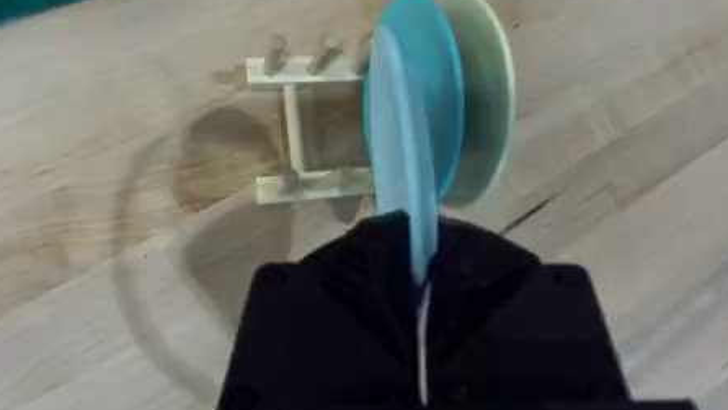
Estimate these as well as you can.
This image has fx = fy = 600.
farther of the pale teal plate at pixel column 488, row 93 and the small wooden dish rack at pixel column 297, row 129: The small wooden dish rack
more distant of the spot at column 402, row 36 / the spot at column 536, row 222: The spot at column 536, row 222
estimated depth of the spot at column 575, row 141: 40 cm
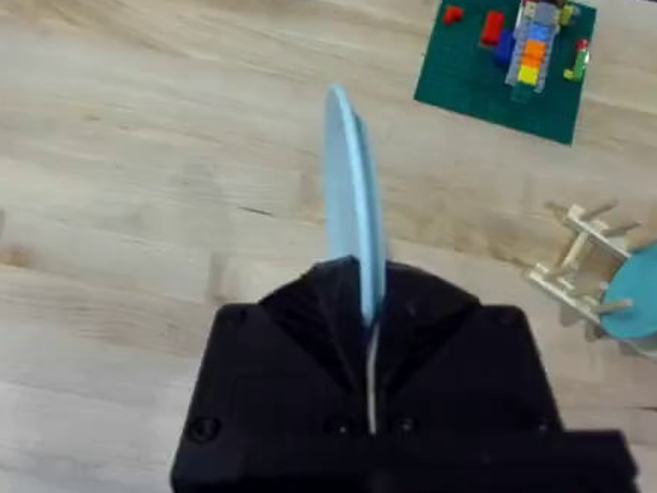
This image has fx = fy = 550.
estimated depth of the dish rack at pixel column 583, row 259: 50 cm
